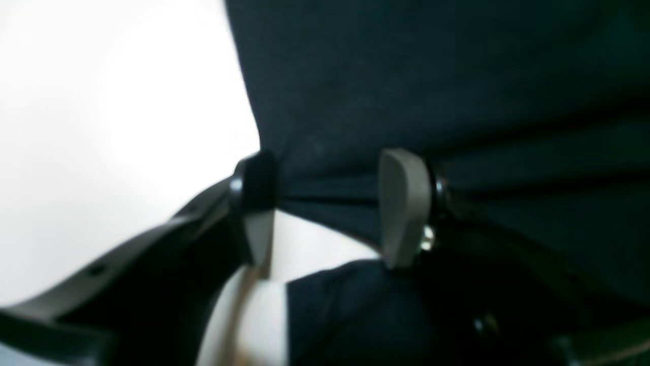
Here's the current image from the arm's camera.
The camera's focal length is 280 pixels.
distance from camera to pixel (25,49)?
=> roughly 0.114 metres
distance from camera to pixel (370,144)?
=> roughly 0.116 metres
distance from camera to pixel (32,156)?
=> roughly 0.109 metres
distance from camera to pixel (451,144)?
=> roughly 0.121 metres
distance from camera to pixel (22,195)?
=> roughly 0.108 metres
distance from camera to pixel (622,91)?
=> roughly 0.133 metres
